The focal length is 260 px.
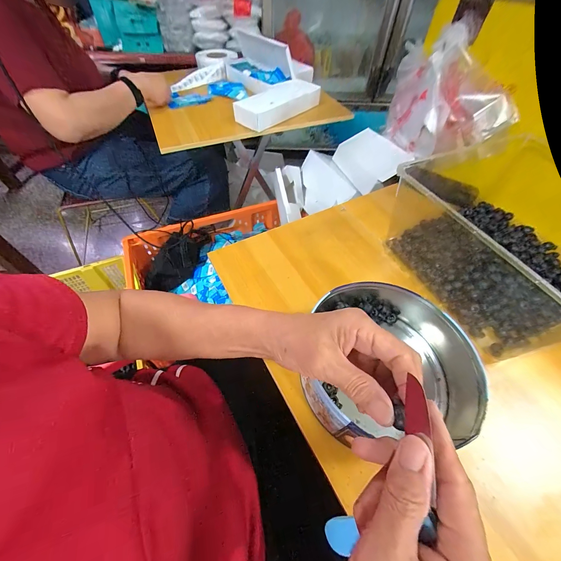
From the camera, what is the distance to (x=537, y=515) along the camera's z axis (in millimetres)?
268

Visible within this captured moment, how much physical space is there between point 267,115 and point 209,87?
0.255 m

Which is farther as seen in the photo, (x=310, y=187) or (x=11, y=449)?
(x=310, y=187)

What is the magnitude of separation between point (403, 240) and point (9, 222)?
1608mm

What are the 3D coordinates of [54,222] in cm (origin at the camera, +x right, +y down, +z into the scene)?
(-108.8, -28.1, 125.3)

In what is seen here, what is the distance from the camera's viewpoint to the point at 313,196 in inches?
34.15

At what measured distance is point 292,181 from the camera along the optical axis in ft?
2.868

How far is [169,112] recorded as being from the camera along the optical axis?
80.7 centimetres

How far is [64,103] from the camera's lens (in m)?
0.609

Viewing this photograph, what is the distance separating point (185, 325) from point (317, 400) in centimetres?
16.7

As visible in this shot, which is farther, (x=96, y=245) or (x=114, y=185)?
(x=96, y=245)

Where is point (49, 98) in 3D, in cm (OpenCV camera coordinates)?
(-52.8, -41.6, 59.4)

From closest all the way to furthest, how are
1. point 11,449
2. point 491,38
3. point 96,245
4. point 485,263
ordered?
point 11,449
point 485,263
point 491,38
point 96,245

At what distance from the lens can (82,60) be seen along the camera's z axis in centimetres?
79.1

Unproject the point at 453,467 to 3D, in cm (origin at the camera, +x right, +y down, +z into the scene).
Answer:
(10.3, 11.1, 15.4)

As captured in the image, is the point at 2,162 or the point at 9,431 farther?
the point at 2,162

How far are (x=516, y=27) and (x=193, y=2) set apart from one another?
1.314 metres

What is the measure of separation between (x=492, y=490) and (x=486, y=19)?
72.6 centimetres

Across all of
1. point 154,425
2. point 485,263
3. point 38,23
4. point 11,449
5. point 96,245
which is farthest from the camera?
point 96,245

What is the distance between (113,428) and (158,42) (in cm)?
179.8

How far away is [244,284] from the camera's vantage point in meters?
0.447

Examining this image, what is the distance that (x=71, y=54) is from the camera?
78.7 cm

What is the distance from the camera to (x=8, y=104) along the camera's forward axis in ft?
2.056
